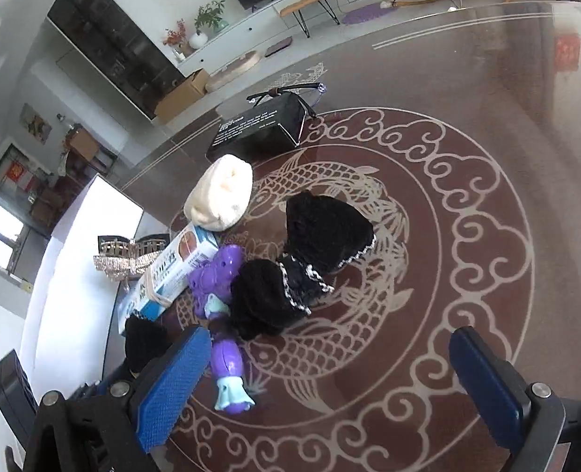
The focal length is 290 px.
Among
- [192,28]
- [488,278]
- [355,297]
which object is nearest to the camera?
[488,278]

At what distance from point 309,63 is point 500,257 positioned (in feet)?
1.240

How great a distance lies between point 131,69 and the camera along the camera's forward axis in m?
2.411

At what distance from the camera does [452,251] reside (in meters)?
0.143

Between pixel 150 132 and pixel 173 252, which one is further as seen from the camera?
pixel 150 132

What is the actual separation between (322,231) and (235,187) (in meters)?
0.099

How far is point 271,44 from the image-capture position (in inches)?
85.52

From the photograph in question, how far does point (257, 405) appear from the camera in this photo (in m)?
0.161

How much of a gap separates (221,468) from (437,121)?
0.306 metres

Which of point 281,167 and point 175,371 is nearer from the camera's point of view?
point 175,371

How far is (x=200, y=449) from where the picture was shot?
0.538ft

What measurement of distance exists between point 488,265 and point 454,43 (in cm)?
27.4

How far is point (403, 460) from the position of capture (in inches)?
4.01

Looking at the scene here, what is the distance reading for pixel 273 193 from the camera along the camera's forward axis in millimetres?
251

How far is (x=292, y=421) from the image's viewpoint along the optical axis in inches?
5.65

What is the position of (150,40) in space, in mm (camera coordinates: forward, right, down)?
(2155, -1469, -1932)

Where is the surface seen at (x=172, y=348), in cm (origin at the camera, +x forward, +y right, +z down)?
(9.5, -4.4, 4.0)
